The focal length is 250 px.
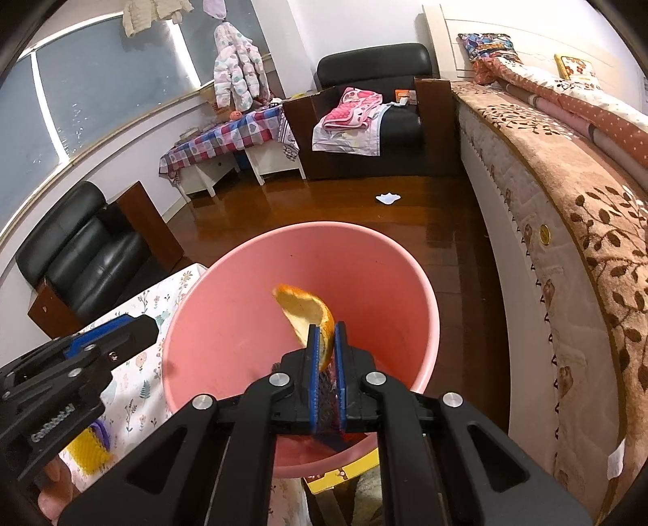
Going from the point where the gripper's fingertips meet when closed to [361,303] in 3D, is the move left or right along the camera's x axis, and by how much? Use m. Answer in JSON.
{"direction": "right", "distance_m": 0.037}

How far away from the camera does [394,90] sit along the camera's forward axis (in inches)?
48.40

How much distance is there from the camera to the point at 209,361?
21.1cm

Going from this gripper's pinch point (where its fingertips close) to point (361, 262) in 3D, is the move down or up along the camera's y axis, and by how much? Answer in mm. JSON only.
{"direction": "up", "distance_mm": 40}

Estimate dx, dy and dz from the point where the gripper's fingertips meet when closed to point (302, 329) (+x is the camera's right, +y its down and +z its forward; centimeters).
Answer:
(-1.4, -0.2, 0.6)

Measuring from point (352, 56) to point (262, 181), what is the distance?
3.753ft

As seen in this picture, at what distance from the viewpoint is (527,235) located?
39.2 centimetres

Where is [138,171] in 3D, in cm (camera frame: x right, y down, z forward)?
(-152.9, -78.0, 150.9)

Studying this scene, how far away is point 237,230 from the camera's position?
1.378 m

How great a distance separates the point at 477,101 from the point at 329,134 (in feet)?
2.516

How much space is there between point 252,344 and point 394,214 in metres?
0.954

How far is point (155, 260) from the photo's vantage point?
1.112 metres

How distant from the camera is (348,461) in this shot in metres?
0.097

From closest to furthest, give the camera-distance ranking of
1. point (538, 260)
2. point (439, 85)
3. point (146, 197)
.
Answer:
1. point (538, 260)
2. point (439, 85)
3. point (146, 197)

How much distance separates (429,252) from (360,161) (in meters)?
0.707

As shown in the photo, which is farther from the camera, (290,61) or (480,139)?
(290,61)

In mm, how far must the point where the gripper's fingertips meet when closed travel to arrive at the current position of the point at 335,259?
134

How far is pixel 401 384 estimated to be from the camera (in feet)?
0.248

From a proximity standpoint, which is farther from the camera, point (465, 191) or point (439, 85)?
point (465, 191)

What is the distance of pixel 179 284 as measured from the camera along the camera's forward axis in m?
0.286

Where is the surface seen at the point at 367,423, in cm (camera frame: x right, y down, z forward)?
(1.3, 4.9, 6.6)

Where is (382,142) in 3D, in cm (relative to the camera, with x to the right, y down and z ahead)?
(29.0, -63.9, 114.8)

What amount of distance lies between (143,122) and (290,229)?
2213 millimetres

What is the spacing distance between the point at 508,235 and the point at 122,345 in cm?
72.0

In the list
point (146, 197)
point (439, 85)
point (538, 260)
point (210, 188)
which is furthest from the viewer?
point (210, 188)

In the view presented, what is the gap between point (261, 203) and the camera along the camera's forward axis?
153.8 cm
